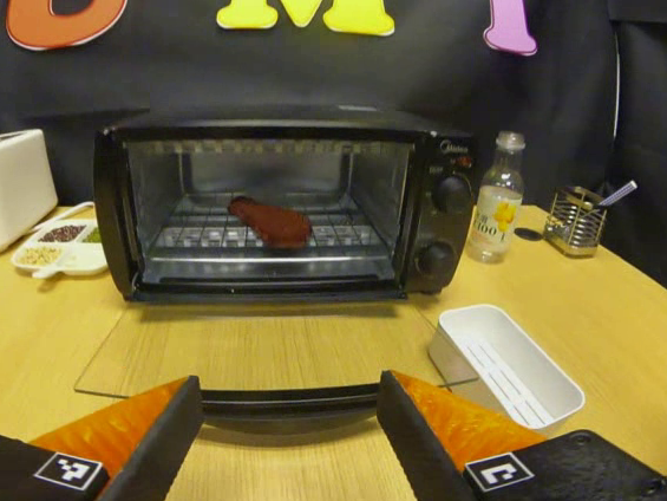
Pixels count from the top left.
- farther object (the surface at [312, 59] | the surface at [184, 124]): the surface at [312, 59]
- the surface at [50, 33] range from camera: 16.3 inches
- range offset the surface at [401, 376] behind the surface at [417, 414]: 1.1 inches
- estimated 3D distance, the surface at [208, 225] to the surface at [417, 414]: 13.9 inches
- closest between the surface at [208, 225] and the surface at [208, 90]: the surface at [208, 225]
